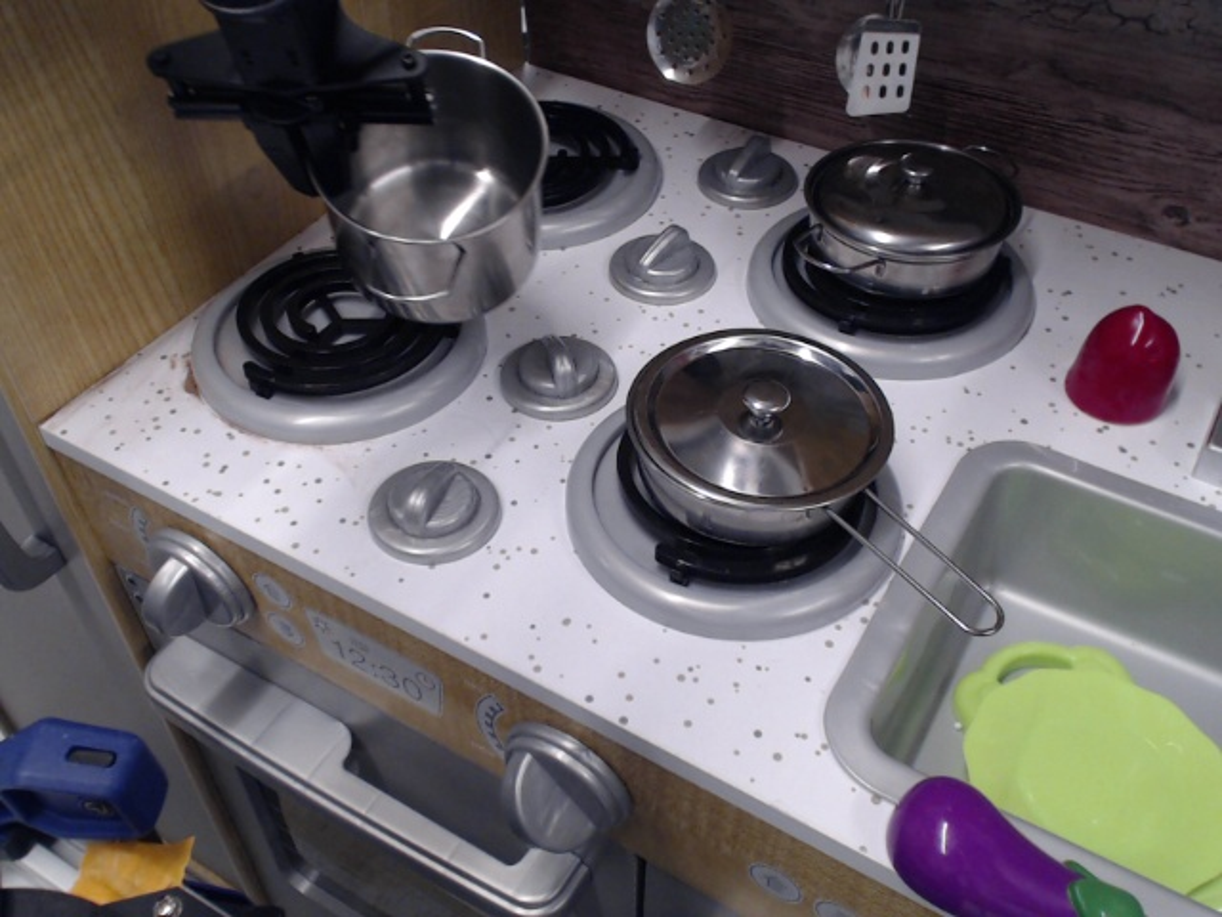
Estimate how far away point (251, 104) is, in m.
0.440
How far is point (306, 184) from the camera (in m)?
0.481
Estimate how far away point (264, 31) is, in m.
0.401
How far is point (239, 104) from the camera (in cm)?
44.6
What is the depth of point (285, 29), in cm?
40.0
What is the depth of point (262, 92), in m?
0.439
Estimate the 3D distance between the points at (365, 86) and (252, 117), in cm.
4.4
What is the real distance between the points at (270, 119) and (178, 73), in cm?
3.5
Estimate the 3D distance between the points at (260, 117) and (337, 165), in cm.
3.6
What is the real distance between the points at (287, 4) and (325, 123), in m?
0.059
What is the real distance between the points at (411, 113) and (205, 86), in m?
0.080
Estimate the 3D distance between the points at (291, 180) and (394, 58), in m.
0.077
